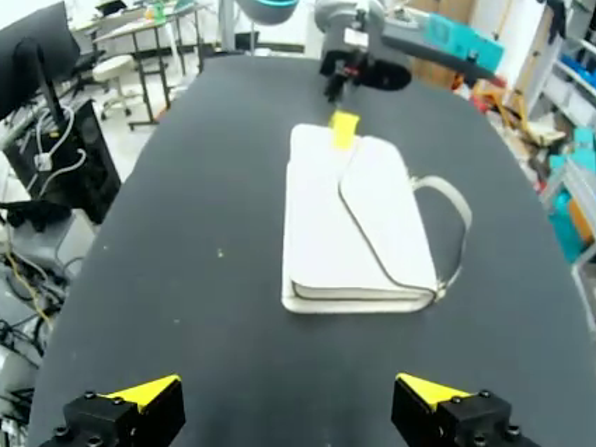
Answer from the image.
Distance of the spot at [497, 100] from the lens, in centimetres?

It's about 266.0 centimetres away.

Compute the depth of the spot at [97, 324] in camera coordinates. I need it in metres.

The camera is 0.220 metres from the spot at [97, 324].

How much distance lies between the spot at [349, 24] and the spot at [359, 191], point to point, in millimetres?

The distance is about 243 millimetres.

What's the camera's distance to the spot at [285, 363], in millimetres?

221 millimetres or so.

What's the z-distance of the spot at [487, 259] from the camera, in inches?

Around 12.6 inches.

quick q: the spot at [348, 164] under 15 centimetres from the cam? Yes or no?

No.

